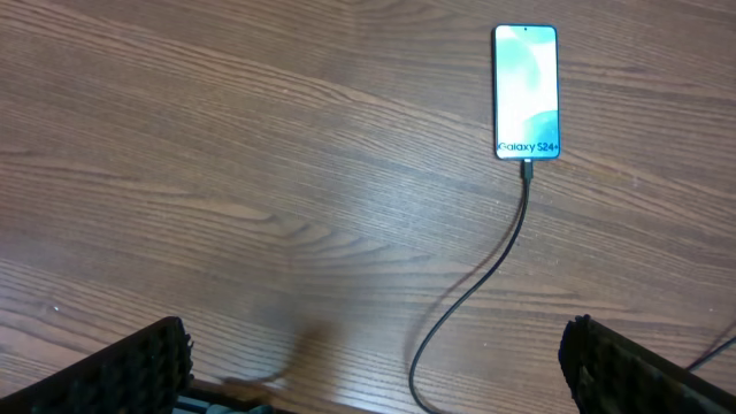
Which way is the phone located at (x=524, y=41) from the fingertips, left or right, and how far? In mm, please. My estimate is 180mm right.
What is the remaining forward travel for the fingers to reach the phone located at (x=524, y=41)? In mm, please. About 398mm, forward only.
